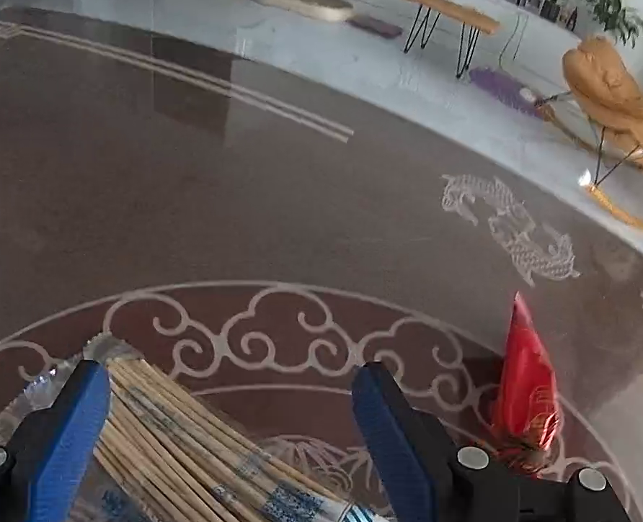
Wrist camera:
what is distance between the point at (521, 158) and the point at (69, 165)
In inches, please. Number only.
63.0

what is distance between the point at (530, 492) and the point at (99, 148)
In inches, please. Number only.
10.0

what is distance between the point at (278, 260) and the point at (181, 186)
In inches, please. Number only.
2.7

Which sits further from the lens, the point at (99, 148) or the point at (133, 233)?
point at (99, 148)

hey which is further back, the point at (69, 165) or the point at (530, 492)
point at (69, 165)

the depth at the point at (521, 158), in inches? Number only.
59.1

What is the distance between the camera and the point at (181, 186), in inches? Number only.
8.6

